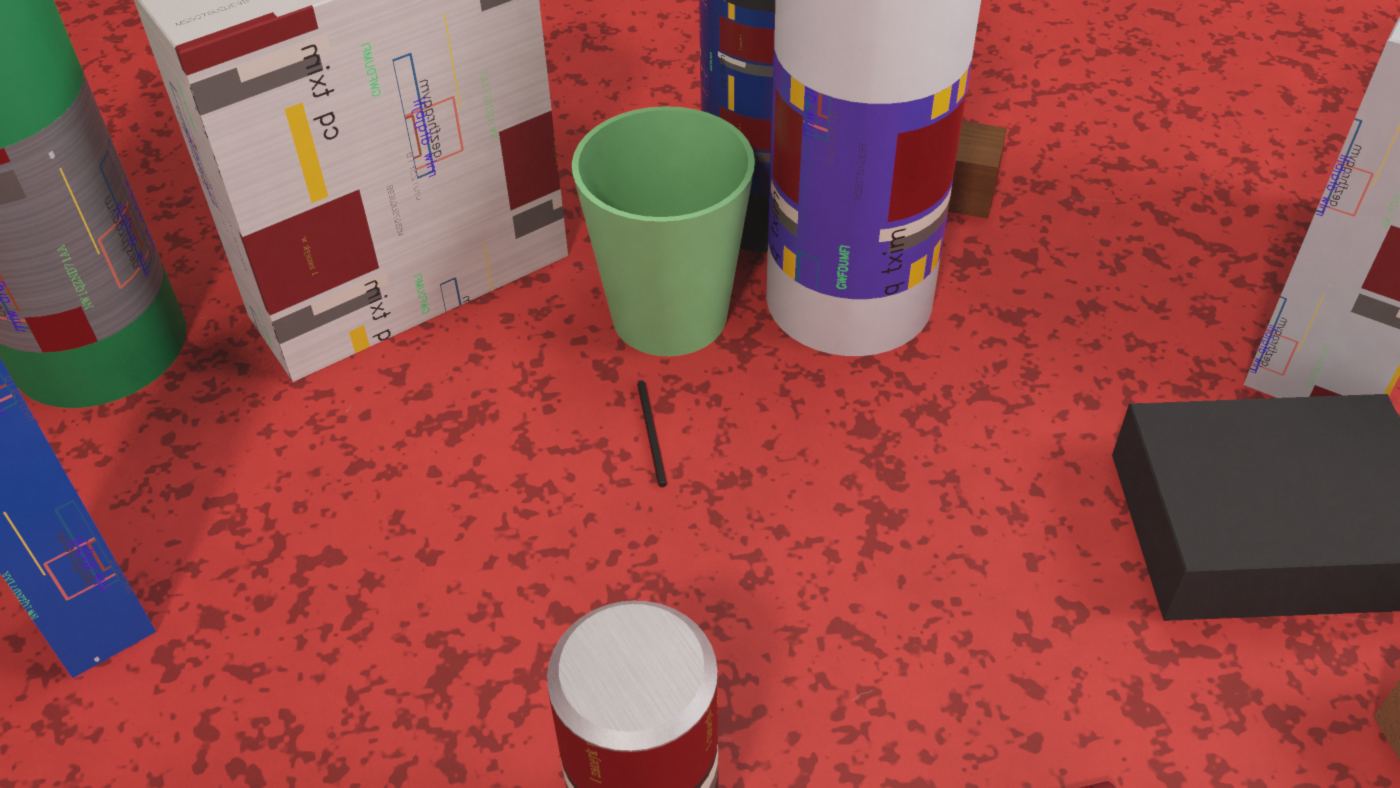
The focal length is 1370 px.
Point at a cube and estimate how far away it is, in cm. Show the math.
Position in the image: (976, 169)
Opposite edges: (969, 214), (984, 124)
Size in the image = sqrt((984 - 969)^2 + (214 - 124)^2) = 91 px
Real size: about 5.0 cm
Distance from the camera = focal length * real size / size in the image = 1370 * 5.0 / 91 = 75.3 cm
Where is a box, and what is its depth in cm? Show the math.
Position in the image: (1265, 504)
Opposite edges: (1254, 399), (1262, 616)
Size in the image = sqrt((1262 - 1254)^2 + (616 - 399)^2) = 217 px
Real size: about 9.9 cm
Distance from the camera = focal length * real size / size in the image = 1370 * 9.9 / 217 = 62.5 cm
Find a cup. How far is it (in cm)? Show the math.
Position in the image: (665, 256)
Opposite edges: (648, 108), (711, 342)
Size in the image = sqrt((711 - 648)^2 + (342 - 108)^2) = 242 px
Real size: about 12.0 cm
Distance from the camera = focal length * real size / size in the image = 1370 * 12.0 / 242 = 67.9 cm
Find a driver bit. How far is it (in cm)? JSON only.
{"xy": [652, 434], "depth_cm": 65.6}
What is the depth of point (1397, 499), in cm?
58.1
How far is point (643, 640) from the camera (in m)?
0.428
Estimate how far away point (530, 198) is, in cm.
70.4
